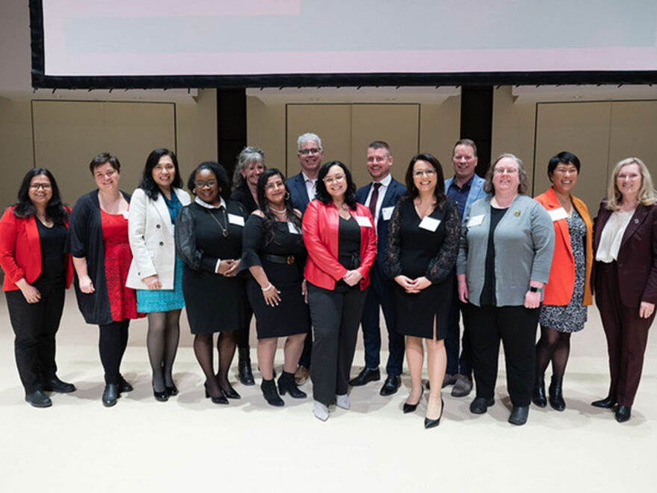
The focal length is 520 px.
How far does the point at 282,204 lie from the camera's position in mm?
3246

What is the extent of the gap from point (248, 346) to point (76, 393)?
1181mm

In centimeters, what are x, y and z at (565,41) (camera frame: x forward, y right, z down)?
(413, 189, -163)

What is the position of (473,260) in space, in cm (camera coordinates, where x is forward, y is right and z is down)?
(301, 84, 8)

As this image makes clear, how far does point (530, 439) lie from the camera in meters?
2.87

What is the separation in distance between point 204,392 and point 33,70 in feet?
10.2

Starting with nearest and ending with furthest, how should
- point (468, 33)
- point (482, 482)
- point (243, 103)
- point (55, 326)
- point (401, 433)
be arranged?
point (482, 482)
point (401, 433)
point (55, 326)
point (468, 33)
point (243, 103)

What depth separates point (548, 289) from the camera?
3.13 meters

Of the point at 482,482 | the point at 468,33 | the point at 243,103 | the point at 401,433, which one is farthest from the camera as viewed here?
the point at 243,103

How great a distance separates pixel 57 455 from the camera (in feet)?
8.84

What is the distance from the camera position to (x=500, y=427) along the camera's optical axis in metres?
3.02

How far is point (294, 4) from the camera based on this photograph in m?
4.28

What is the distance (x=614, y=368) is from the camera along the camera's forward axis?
3247 mm

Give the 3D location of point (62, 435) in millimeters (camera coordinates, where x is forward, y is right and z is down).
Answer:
(2920, -1482, 1051)

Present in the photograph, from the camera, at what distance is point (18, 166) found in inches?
327

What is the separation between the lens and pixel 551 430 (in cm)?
299

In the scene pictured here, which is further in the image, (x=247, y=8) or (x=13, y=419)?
(x=247, y=8)

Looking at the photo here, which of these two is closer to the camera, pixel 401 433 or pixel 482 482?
pixel 482 482

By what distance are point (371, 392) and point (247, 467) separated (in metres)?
1.23

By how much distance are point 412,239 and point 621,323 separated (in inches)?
54.7

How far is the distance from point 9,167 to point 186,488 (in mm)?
7691

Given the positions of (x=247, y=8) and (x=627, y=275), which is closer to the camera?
(x=627, y=275)

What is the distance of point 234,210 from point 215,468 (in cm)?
151
